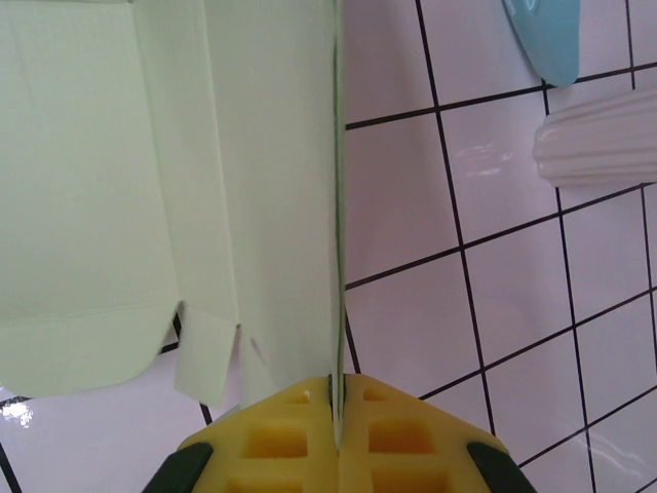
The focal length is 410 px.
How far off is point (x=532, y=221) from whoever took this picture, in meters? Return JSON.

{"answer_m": 0.318}

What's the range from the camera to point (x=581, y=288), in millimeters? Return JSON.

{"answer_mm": 344}

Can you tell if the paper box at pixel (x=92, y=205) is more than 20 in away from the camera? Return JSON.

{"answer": false}

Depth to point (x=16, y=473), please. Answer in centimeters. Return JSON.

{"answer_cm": 21.1}

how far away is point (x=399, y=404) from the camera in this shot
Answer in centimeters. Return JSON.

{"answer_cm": 7.5}

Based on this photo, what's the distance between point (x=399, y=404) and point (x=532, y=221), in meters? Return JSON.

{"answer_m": 0.288}

